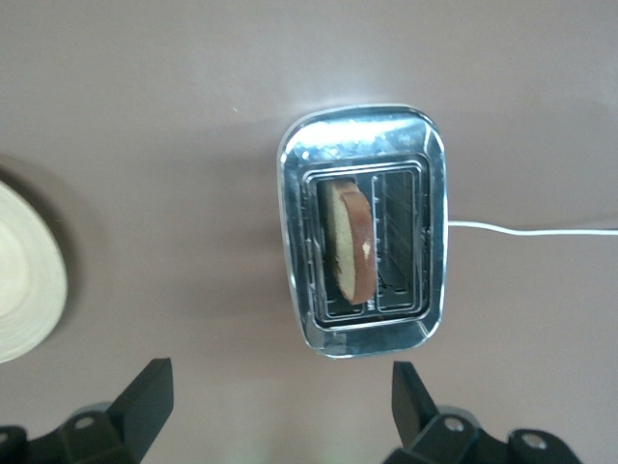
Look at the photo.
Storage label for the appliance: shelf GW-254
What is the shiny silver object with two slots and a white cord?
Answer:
It is a toaster.
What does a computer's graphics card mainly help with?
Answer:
Rendering images and video
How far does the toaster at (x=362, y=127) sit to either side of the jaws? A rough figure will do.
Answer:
Probably 0.06m to the right.
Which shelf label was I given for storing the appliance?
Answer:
The label you were given is shelf GW-254.
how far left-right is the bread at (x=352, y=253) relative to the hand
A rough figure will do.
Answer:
I'd say 0.05m to the right.
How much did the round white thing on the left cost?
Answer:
Can't tell from the photo
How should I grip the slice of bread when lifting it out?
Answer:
Gently, without squeezing hard
